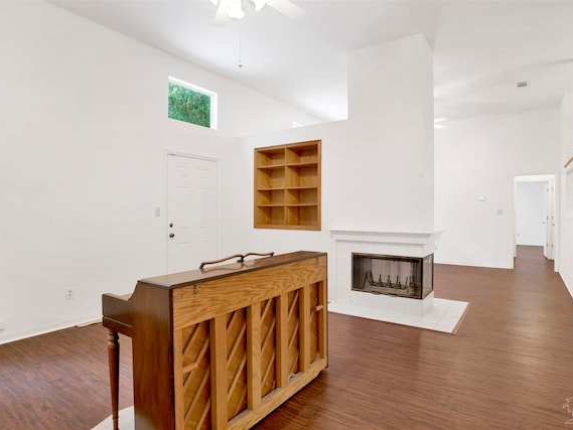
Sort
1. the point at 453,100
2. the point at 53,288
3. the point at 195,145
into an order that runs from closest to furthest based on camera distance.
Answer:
1. the point at 53,288
2. the point at 195,145
3. the point at 453,100

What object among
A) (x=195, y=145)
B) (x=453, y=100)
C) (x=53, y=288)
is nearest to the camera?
(x=53, y=288)

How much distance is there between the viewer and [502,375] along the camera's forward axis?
8.50 ft

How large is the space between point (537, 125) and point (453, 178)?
193cm

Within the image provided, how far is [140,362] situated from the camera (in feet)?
5.59

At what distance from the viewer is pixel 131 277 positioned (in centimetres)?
459

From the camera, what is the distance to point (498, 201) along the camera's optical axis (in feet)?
24.3

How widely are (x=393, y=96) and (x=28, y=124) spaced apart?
166 inches

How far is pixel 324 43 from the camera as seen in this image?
4705mm

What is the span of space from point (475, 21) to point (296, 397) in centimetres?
457

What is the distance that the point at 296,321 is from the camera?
8.12ft

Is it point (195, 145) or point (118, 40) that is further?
point (195, 145)

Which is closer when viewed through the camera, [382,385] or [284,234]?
[382,385]

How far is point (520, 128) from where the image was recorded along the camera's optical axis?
23.8 feet

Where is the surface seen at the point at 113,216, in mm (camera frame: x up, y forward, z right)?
(-13, 4383, -2180)

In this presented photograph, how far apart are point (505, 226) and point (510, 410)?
627 cm

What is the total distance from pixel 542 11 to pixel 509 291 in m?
3.83

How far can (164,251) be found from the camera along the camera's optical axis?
4.97 m

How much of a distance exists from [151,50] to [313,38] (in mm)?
2270

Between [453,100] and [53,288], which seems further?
[453,100]

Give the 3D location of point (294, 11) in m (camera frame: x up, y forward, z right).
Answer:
(1.81, 3.05, 0.07)

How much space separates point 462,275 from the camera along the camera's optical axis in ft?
21.6

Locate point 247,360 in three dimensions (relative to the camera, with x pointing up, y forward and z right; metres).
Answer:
(-0.86, 2.03, -0.23)
